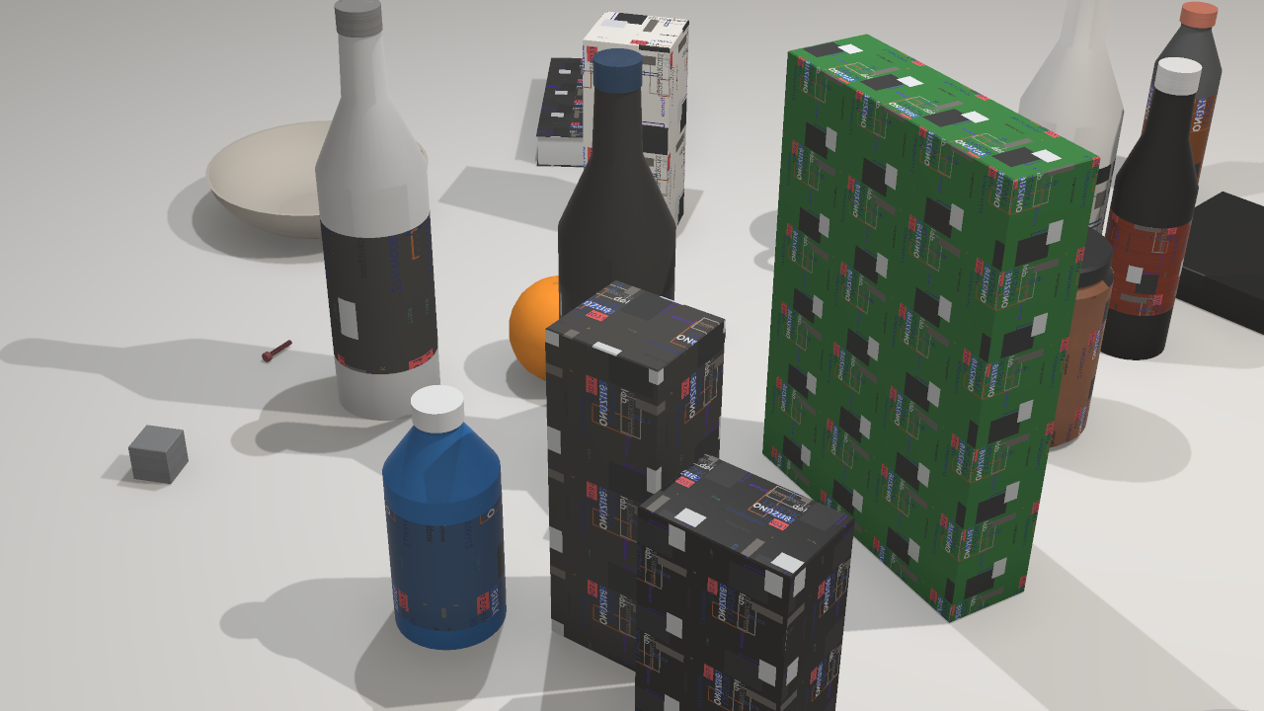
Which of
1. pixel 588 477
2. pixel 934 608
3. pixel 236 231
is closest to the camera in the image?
pixel 588 477

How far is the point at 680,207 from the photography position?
1456 mm

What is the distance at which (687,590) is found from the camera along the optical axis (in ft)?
2.763

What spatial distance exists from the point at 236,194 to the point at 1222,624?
89.7cm

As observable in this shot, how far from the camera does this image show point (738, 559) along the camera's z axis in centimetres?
80.9

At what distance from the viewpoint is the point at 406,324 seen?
115.5 cm

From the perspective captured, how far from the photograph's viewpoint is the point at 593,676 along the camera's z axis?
0.967m

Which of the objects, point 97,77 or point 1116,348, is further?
point 97,77

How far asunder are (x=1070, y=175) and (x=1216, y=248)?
555 mm

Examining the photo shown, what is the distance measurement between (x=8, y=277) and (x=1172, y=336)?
95.1 cm

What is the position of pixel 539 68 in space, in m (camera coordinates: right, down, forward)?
(-0.099, -0.308, 1.759)

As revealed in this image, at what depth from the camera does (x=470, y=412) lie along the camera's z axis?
120.2cm

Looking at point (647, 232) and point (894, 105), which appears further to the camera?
point (647, 232)

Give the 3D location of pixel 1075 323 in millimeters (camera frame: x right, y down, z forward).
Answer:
(300, -22, 1108)

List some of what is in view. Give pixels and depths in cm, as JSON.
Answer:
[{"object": "block", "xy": [158, 454], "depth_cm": 111.1}, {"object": "box", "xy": [921, 313], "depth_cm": 95.0}]

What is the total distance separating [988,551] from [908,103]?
27.6 centimetres

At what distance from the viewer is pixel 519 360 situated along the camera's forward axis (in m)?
1.218

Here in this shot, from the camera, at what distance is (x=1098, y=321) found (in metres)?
1.120
